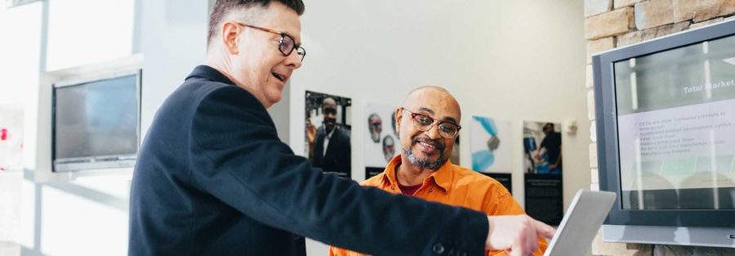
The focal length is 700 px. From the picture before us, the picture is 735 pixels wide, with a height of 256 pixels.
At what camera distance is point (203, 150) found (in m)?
1.23

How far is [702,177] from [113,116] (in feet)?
12.0

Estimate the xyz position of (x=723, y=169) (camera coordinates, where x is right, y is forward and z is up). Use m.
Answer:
(1.23, 2.41, -0.14)

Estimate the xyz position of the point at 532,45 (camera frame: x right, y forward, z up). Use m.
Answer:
(1.51, 6.37, 0.76)

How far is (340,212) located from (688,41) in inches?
73.0

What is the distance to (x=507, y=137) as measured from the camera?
6004mm

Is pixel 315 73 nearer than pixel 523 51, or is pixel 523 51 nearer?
pixel 315 73

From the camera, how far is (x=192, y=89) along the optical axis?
135 cm

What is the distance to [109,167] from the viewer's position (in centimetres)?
467

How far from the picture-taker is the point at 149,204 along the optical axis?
4.47ft

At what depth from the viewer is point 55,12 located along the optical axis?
5.10m

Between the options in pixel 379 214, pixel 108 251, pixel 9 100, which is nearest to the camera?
pixel 379 214

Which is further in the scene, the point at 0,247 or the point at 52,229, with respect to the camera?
the point at 0,247

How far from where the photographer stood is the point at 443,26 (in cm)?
550

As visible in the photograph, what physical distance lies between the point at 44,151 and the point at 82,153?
429 millimetres

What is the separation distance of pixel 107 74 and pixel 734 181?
392 centimetres

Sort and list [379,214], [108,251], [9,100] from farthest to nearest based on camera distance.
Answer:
[9,100], [108,251], [379,214]

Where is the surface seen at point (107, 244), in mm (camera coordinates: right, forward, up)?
(-1657, 4430, -739)

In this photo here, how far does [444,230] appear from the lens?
1.18 meters

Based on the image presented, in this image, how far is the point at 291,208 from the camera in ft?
3.84

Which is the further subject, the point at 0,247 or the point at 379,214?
the point at 0,247

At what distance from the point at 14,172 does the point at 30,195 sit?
3.79 ft

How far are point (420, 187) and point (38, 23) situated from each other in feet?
12.4
